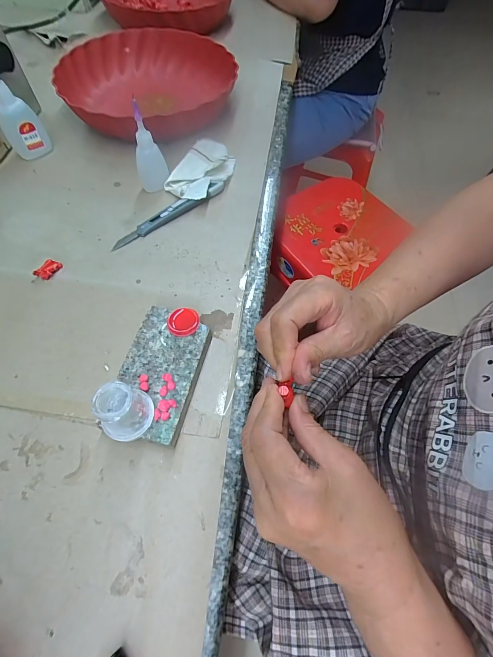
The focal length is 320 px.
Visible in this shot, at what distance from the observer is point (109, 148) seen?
0.43 m

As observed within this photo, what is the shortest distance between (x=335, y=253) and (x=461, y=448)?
0.53 meters

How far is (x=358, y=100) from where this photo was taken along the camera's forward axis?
2.782 feet

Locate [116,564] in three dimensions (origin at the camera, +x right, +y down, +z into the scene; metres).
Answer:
(-0.088, 0.159, 0.213)

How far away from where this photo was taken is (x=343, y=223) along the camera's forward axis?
722 millimetres

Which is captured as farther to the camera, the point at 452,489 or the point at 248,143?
the point at 248,143

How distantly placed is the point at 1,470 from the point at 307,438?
230 mm

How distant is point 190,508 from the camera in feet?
0.75

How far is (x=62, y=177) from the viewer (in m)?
0.40

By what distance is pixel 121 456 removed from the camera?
9.66 inches

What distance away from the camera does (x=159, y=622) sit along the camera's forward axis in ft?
0.66

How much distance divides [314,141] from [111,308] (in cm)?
84.6

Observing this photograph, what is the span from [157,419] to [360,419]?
235 millimetres

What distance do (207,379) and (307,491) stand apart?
138mm

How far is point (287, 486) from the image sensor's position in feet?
0.54

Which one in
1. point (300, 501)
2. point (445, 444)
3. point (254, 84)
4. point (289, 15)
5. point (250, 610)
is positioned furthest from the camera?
point (289, 15)

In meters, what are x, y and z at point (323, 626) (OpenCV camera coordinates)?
(0.058, 0.225, 0.239)

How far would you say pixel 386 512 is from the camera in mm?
177

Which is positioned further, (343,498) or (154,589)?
(154,589)

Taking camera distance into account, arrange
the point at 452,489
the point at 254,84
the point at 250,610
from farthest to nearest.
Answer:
the point at 254,84, the point at 250,610, the point at 452,489

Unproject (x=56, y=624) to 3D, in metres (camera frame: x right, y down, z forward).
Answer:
(-0.119, 0.185, 0.198)

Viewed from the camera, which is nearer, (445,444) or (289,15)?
(445,444)

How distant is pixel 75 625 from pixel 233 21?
0.90 meters
